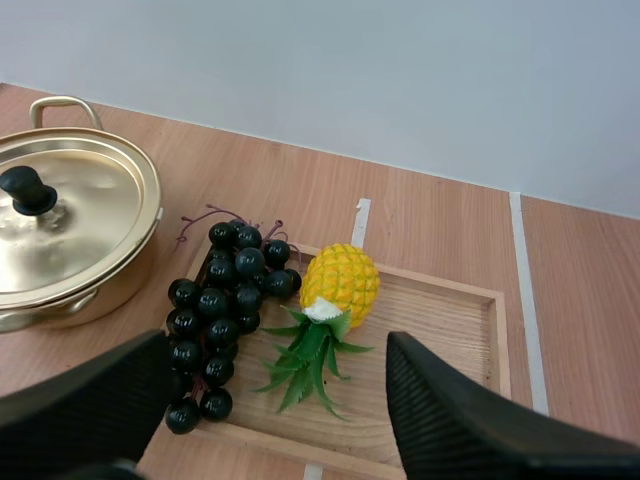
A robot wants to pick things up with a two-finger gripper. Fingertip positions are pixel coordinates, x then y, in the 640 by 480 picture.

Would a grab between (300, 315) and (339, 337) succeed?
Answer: No

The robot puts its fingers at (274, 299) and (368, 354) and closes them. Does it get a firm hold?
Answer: Yes

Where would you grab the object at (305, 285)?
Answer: [[276, 286], [381, 341]]

